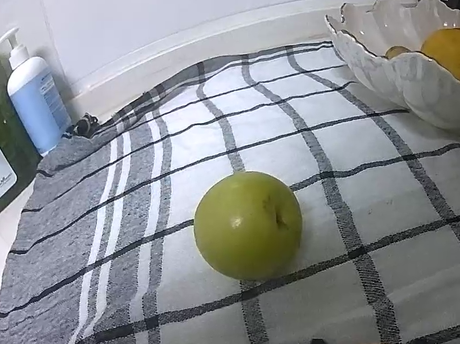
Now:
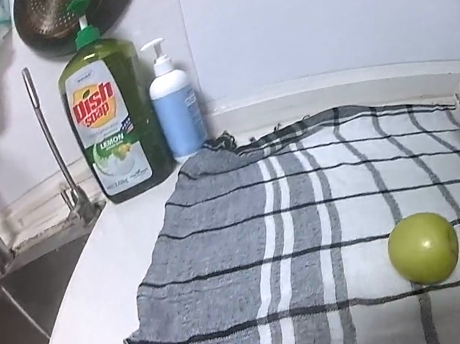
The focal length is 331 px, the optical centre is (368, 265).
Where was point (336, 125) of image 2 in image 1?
[201, 82]
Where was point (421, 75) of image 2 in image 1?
[308, 13]
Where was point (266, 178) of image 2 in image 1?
[112, 159]
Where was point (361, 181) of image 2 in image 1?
[208, 143]
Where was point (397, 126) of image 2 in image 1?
[270, 71]
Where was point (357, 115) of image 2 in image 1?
[226, 66]
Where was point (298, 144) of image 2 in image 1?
[155, 112]
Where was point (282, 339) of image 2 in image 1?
out of view
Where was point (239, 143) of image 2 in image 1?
[103, 123]
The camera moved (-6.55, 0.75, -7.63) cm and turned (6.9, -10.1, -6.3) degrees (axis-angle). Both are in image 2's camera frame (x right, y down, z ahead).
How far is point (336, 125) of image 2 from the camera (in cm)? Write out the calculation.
Same point in image 1: (201, 82)
Lens distortion: too large to triangulate
Depth by eye ≈ 42.7 cm
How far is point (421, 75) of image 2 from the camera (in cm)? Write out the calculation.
Same point in image 1: (308, 13)
Lens distortion: too large to triangulate
Depth by eye ≈ 46.7 cm
